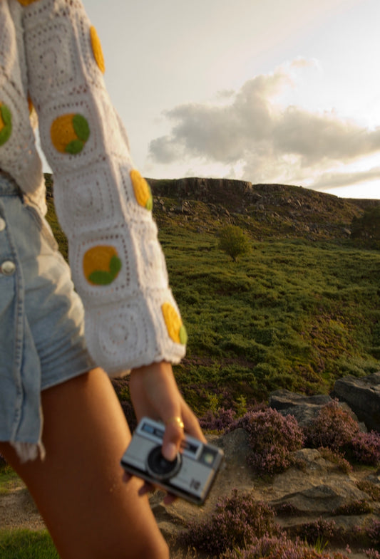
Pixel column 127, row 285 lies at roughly 26 inches from the camera.
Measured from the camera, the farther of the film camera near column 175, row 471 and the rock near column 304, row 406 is the rock.
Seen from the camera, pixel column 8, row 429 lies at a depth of 26 inches.
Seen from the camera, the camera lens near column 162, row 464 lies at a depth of 24 inches.
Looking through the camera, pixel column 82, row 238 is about 27 inches away.
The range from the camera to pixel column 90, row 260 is 27 inches.
